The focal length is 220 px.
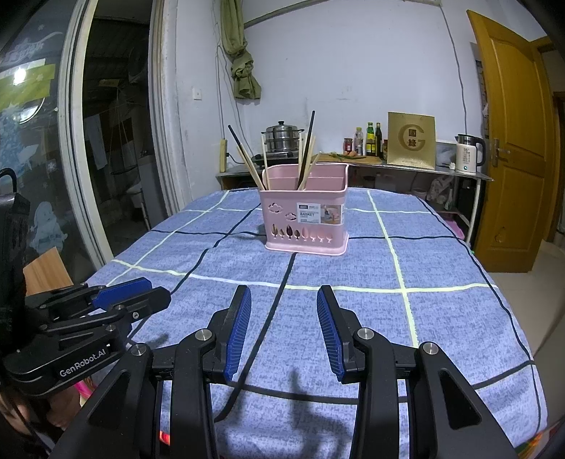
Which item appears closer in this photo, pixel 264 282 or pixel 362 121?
pixel 264 282

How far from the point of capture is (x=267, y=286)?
304 mm

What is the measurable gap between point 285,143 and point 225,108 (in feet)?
1.812

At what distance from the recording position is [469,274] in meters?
0.251

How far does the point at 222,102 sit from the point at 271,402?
67.74 inches

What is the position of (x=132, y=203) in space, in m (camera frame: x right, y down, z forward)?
(-2.262, -0.410, 2.782)

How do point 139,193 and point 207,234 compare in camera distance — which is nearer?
point 207,234

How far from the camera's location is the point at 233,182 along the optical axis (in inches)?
62.82

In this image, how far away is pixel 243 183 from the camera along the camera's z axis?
1.608 metres

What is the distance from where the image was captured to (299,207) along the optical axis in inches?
13.93

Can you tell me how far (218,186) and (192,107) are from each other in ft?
1.963

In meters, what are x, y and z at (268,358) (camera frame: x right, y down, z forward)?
(-0.014, 0.129, 0.195)

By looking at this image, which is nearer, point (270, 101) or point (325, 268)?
point (325, 268)

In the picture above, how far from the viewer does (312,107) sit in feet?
5.058

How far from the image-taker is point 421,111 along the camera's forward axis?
4.080 ft

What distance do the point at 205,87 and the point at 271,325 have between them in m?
1.557

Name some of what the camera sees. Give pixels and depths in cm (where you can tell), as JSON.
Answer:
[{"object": "blue checked tablecloth", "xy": [446, 265], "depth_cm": 28.3}, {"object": "yellow door", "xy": [515, 138]}, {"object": "steel steamer pot", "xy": [282, 138], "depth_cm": 141.0}, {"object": "white kettle", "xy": [468, 155]}, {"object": "pink plastic utensil basket", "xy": [305, 218], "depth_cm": 35.7}, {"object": "gold box", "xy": [411, 138], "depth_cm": 100.9}]

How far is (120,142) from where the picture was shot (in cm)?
233.8
